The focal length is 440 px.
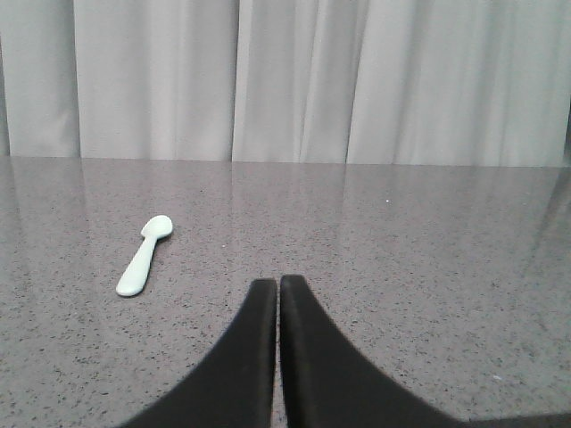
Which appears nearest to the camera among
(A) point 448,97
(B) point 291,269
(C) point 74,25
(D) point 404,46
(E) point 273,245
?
(B) point 291,269

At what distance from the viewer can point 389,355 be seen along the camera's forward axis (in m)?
0.317

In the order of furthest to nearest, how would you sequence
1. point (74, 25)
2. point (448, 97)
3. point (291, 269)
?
point (448, 97)
point (74, 25)
point (291, 269)

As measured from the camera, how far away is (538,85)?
2.951 feet

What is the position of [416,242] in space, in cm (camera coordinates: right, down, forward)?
(16.2, 5.5, 51.2)

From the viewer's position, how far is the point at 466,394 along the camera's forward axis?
0.935ft

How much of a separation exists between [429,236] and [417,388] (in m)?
0.272

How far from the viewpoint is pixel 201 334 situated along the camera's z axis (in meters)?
0.328

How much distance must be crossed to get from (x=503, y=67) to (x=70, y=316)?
2.915 feet

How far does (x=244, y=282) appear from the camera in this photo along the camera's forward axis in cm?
40.5

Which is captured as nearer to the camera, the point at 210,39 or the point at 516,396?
the point at 516,396

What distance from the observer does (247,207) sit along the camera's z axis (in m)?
0.601

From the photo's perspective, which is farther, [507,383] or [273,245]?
[273,245]

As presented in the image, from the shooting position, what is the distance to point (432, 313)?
0.373m

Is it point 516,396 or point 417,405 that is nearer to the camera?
point 417,405

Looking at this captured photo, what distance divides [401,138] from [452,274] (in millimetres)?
497

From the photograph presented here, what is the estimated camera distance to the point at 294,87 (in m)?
0.844

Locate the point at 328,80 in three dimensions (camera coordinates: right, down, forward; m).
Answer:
(0.099, -0.215, 0.827)

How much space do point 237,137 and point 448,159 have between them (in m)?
0.436

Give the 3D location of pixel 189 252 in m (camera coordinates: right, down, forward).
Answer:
(-0.089, 0.059, 0.457)

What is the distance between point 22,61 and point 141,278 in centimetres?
55.5

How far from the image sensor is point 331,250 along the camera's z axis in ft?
1.578

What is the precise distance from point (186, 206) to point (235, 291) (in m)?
0.229
